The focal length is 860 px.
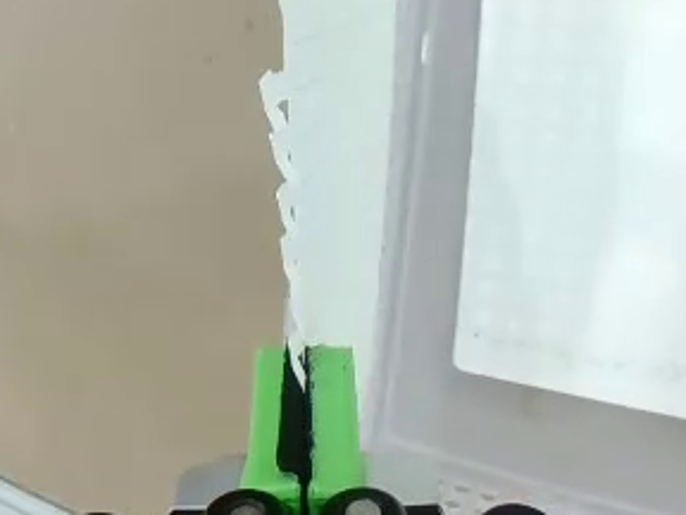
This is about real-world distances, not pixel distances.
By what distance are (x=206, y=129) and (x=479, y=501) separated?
20.2 centimetres

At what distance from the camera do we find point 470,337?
35.1 cm

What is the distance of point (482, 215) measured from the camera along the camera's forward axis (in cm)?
33.5

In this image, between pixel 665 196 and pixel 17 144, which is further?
pixel 17 144

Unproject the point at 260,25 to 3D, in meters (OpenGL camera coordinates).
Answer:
(-0.035, 0.099, -0.361)

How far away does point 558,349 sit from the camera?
33.5 cm

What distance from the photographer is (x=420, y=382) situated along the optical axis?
366 millimetres

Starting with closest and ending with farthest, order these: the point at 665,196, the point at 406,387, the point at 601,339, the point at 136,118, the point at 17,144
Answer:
the point at 665,196 < the point at 601,339 < the point at 406,387 < the point at 136,118 < the point at 17,144

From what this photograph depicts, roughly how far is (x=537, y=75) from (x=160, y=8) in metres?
0.177

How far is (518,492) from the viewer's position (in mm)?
357

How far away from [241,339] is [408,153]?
0.416 feet

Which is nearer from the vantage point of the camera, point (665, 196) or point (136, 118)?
point (665, 196)

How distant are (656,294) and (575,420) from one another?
0.063 metres

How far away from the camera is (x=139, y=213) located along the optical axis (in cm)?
41.4

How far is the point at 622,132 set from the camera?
0.994ft

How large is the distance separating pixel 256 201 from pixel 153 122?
0.064m

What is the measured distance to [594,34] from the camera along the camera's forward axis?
0.977 ft

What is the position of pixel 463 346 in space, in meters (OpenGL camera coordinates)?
(0.049, -0.037, -0.354)

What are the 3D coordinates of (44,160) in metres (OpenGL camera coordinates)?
(-0.157, 0.049, -0.435)

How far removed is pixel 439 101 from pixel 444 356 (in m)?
0.105

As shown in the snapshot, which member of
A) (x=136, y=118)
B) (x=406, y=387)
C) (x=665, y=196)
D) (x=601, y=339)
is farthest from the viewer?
(x=136, y=118)

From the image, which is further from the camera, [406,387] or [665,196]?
[406,387]

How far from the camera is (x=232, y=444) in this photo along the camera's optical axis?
16.83 inches
